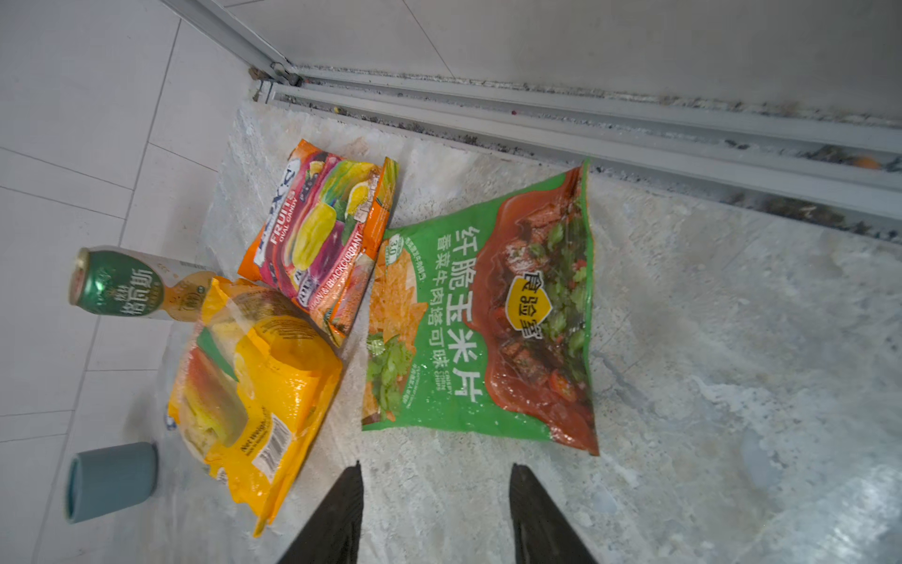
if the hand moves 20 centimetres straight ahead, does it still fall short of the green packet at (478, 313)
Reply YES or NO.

NO

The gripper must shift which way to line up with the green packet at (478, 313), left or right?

Right

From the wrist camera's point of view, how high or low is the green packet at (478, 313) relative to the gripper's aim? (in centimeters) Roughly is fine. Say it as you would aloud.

Up: one centimetre

